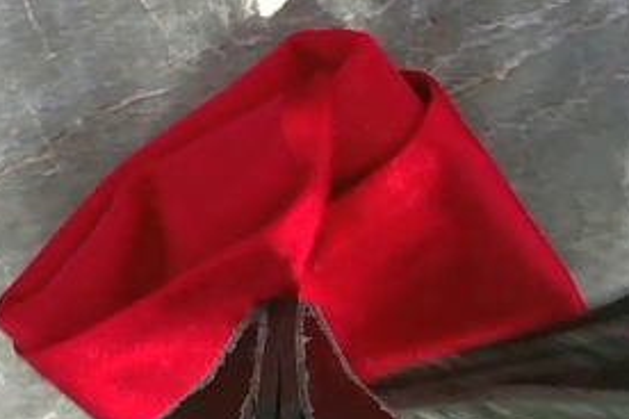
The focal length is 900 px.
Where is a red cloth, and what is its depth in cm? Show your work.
Pixel: (331, 178)
Endpoints: (93, 413), (477, 144)
Size in pixels = sqrt((477 - 93)^2 + (413 - 144)^2) = 469 px
True size: about 8.0 cm
Depth = focal length * true size / size in pixels = 900 * 8.0 / 469 = 15.4 cm
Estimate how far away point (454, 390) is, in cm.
14.6
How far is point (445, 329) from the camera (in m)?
0.16
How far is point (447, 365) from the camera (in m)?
0.15
